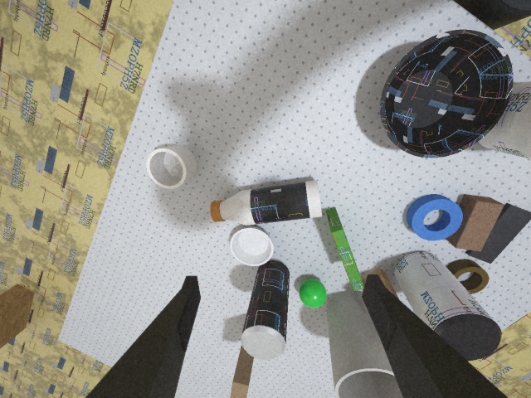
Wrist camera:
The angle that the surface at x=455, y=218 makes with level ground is 0°.
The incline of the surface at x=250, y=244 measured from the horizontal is 0°.
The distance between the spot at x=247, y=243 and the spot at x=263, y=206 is 10.0cm.
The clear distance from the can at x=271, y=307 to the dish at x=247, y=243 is 0.4cm.
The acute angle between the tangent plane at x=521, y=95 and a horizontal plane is 90°.
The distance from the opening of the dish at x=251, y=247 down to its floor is 1.6cm.
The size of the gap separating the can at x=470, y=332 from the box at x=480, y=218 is 2.8cm.
